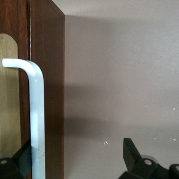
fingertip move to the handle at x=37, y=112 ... Left by 3.3 cm; up by 4.9 cm; back by 4.1 cm
